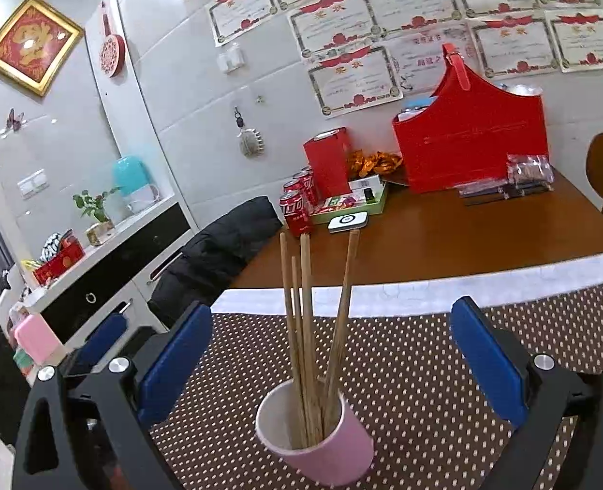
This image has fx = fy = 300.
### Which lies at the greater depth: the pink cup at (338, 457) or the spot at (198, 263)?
the spot at (198, 263)

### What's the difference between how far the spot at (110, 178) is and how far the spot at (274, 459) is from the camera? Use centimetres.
104.6 cm

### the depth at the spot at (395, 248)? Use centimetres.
56.8 cm

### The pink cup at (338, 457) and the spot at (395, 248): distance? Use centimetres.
43.4 cm

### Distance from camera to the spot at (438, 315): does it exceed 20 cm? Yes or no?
yes

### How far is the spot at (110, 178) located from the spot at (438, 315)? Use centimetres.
159.7 cm

